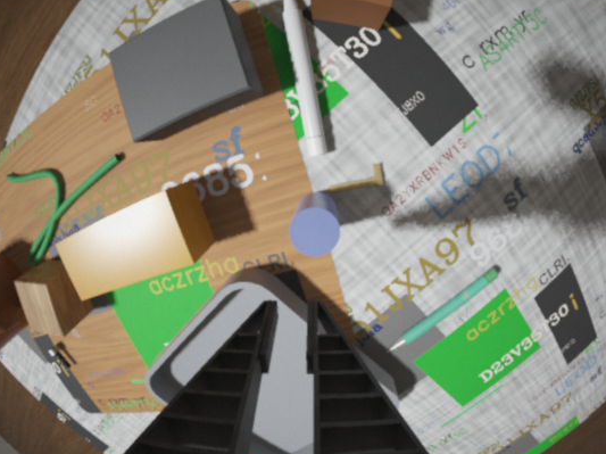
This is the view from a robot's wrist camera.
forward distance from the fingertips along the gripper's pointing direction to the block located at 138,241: 4.6 cm
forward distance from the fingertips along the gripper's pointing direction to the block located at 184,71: 4.7 cm
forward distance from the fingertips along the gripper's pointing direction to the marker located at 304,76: 7.5 cm
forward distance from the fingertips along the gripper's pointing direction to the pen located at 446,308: 7.5 cm
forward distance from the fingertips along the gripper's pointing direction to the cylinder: 3.8 cm
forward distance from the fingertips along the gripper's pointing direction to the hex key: 8.0 cm
